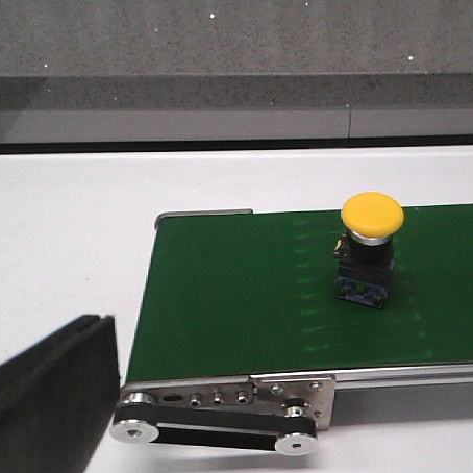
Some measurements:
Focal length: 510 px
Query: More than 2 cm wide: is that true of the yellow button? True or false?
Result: true
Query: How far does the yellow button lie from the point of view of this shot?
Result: approximately 30.6 cm
